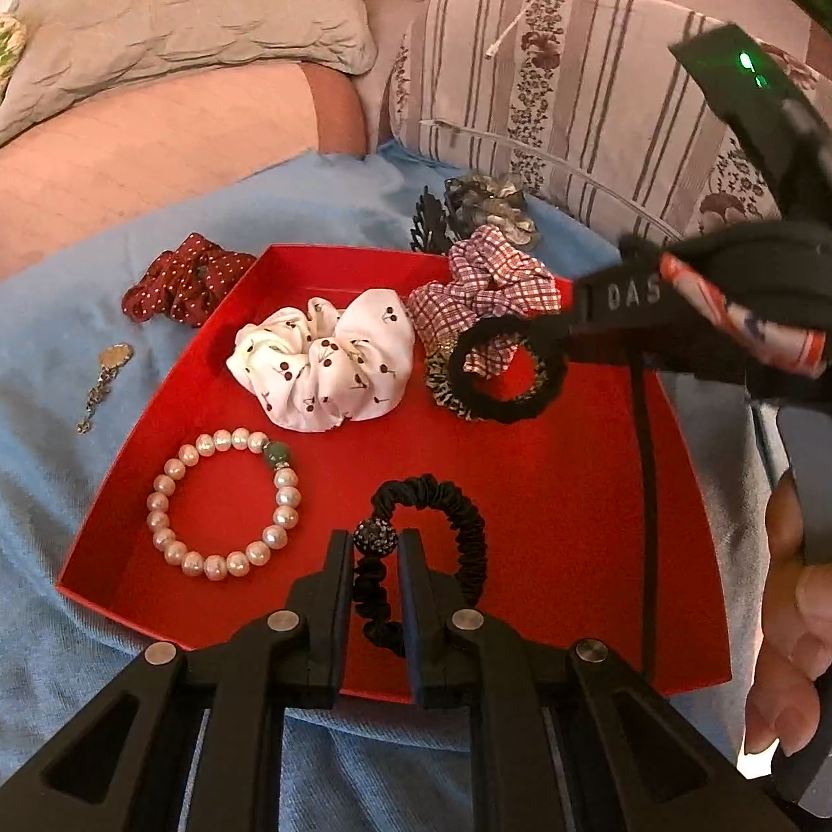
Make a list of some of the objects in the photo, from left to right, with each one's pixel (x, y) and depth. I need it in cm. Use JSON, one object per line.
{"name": "gold pendant charm", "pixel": [113, 358], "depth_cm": 21.6}
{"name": "red polka dot scrunchie", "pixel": [185, 284], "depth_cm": 22.8}
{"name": "pearl bracelet", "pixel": [274, 536], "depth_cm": 14.4}
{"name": "white cherry scrunchie", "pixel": [320, 367], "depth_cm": 15.8}
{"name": "black hair clip", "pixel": [429, 234], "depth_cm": 26.7}
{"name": "black hair tie", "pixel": [550, 360], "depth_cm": 16.5}
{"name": "red tray", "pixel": [558, 494], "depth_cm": 16.7}

